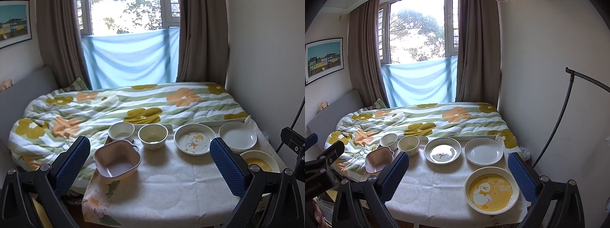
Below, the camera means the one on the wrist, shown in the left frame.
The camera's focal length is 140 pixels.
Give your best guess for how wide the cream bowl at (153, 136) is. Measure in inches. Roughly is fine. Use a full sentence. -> From the image, the width of the cream bowl at (153, 136) is estimated at 4 inches.
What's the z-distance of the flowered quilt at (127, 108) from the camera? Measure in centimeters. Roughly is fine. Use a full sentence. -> The distance from the camera to the flowered quilt at (127, 108) is 112 centimeters.
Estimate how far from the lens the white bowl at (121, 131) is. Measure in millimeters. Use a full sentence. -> The distance from the camera to the white bowl at (121, 131) is 601 millimeters.
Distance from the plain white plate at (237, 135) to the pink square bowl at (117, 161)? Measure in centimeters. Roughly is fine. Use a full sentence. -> The pink square bowl at (117, 161) and the plain white plate at (237, 135) are 52 centimeters apart.
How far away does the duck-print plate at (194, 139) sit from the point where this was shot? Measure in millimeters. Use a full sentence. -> The camera is separated from the duck-print plate at (194, 139) by 552 millimeters.
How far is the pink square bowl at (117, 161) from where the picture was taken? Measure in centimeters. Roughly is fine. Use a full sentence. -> Seen from the camera, the pink square bowl at (117, 161) lies at a depth of 48 centimeters.
